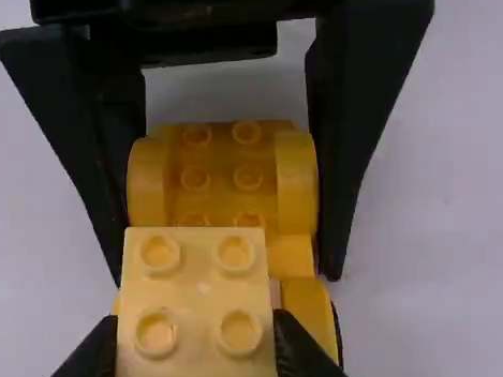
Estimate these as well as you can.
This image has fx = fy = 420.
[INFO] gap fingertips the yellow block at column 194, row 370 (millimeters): 13
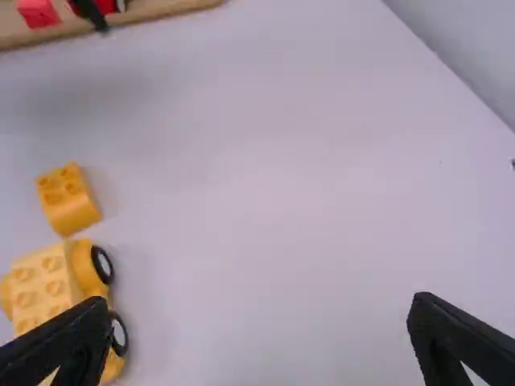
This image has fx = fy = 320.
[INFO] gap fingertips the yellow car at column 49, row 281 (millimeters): 151
